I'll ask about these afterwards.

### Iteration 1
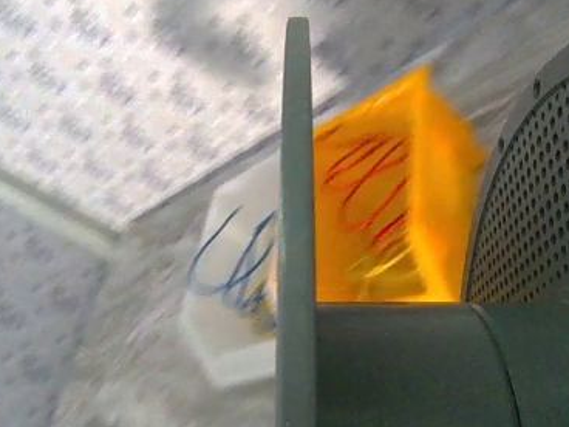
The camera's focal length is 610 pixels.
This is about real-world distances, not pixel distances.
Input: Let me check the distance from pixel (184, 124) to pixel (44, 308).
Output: Around 38.9 cm
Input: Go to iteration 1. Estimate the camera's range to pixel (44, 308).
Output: Around 92.1 cm

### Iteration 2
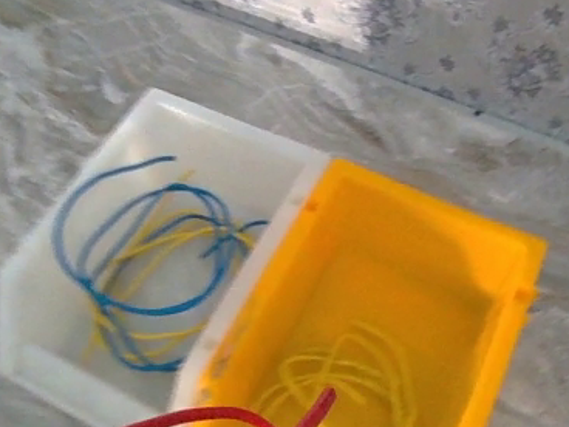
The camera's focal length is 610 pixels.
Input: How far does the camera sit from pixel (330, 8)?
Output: Around 47.2 cm
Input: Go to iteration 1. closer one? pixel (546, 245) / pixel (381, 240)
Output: Pixel (546, 245)

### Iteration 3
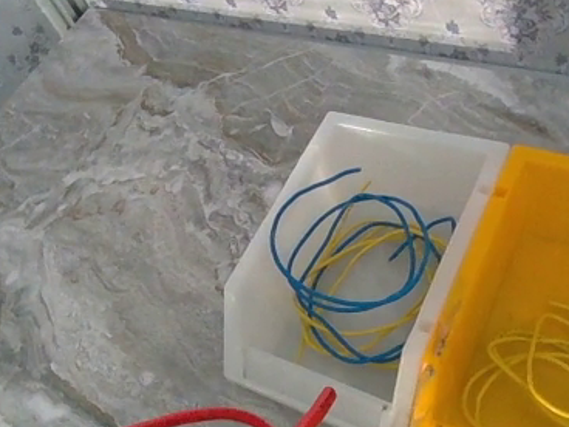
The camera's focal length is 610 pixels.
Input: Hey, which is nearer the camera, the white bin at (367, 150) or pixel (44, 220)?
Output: The white bin at (367, 150)

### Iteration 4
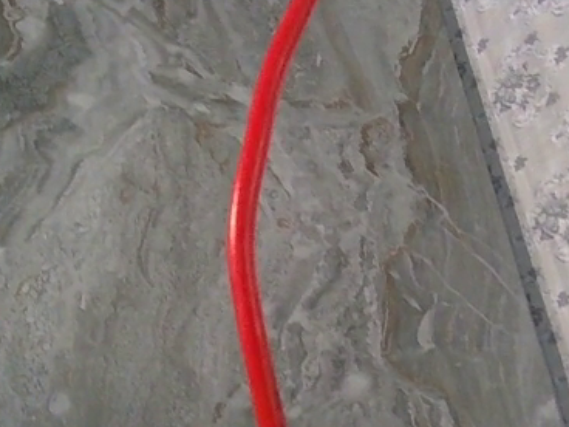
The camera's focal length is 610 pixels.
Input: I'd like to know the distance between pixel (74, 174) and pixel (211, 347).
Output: Around 12.5 cm
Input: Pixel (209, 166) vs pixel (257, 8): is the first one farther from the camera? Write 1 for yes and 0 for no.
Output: 0
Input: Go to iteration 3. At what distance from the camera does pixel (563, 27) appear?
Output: Around 46.1 cm
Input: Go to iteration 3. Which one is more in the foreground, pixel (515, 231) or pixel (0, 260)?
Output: Pixel (515, 231)
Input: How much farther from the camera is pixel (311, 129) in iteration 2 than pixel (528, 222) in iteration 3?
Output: 6.8 cm
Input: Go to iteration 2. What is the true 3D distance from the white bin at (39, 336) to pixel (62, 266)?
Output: Around 4.1 cm
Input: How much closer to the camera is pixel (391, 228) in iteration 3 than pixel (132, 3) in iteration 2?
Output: 11.1 cm
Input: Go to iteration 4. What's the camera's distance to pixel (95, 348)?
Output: Around 30.9 cm
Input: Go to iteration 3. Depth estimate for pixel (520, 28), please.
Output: Around 48.1 cm
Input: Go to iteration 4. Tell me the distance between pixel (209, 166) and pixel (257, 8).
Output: Around 14.6 cm
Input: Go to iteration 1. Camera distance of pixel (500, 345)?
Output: Around 12.0 cm
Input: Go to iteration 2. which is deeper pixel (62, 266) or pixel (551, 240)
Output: Pixel (551, 240)
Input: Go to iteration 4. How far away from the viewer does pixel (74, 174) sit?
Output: Around 34.5 cm
